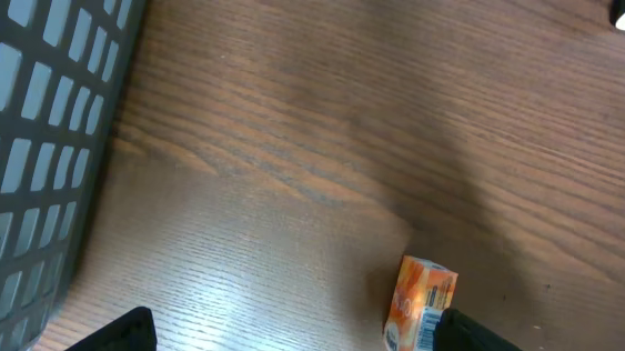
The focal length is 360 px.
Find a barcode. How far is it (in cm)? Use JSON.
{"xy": [421, 343], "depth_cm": 24.4}
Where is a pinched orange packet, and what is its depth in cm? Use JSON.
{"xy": [424, 292], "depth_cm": 24.4}
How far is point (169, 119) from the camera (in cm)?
28.8
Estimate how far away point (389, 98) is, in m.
0.291
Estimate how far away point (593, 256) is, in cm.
29.8
